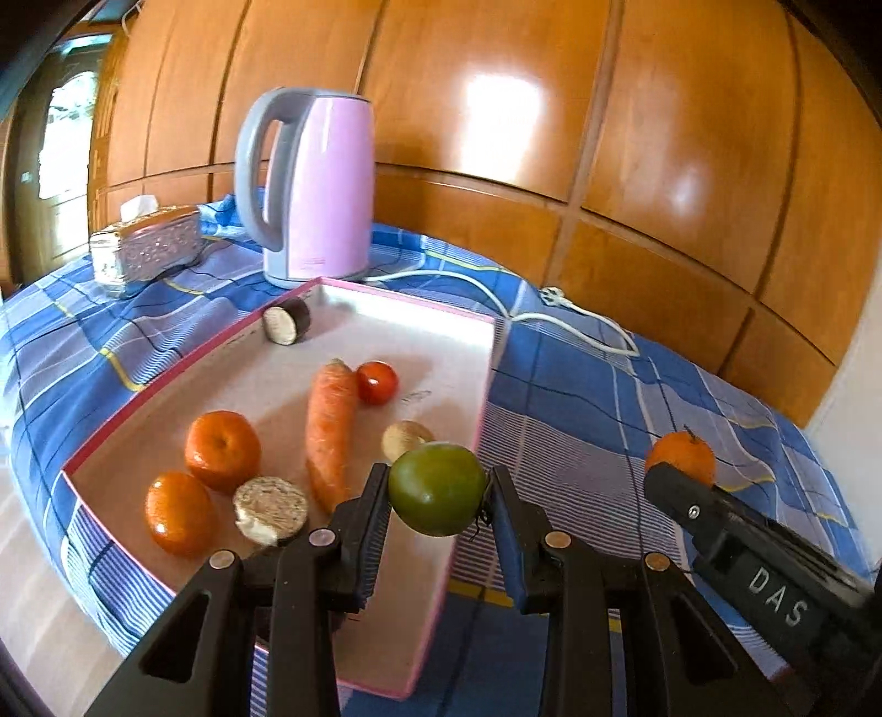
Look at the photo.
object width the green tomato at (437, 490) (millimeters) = 31
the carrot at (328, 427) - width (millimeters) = 26
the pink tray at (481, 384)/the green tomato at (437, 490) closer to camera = green tomato
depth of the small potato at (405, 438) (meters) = 0.174
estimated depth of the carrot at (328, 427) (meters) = 0.166
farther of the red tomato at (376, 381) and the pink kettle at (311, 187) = pink kettle
